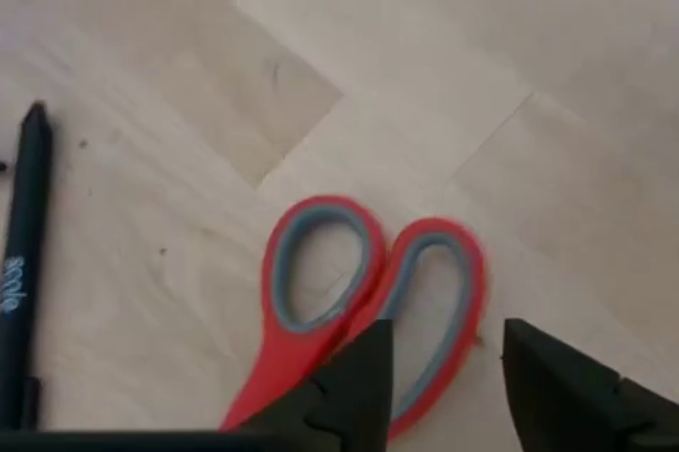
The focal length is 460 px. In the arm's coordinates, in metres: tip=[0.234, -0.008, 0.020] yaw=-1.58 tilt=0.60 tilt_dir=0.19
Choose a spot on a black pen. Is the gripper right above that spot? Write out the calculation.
Black pen: pixel (14, 387)
Where the gripper would land: (449, 343)
Error right in the image ≈ -0.140 m
Error up in the image ≈ -0.014 m
Image right, in the arm's axes = (cos(yaw), sin(yaw)) = (cos(-1.58), sin(-1.58)) = (-0.009, -1.000)
Image up, in the arm's axes = (-sin(yaw), cos(yaw)) = (1.000, -0.009)
Move = error right × image right + error up × image up = -0.140 × (-0.009, -1.000) + (-0.014) × (1.000, -0.009) = (-0.013, 0.140) m
Goal = tip + move = (0.234, -0.008) + (-0.013, 0.140) = (0.221, 0.132) m
Length of the move = √((-0.013)² + 0.140²) = 0.141 m
Lined up (within 0.02 m)? 0.141 ≥ 0.02, so no
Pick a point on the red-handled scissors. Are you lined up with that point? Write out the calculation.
Red-handled scissors: pixel (300, 347)
Where the gripper would land: (449, 343)
Error right in the image ≈ -0.045 m
Error up in the image ≈ -0.001 m
Image right, in the arm's axes = (cos(yaw), sin(yaw)) = (cos(-1.58), sin(-1.58)) = (-0.009, -1.000)
Image up, in the arm's axes = (-sin(yaw), cos(yaw)) = (1.000, -0.009)
Move = error right × image right + error up × image up = -0.045 × (-0.009, -1.000) + (-0.001) × (1.000, -0.009) = (-0.001, 0.045) m
Goal = tip + move = (0.234, -0.008) + (-0.001, 0.045) = (0.233, 0.037) m
Length of the move = √((-0.001)² + 0.045²) = 0.045 m
Lined up (within 0.02 m)? 0.045 ≥ 0.02, so no
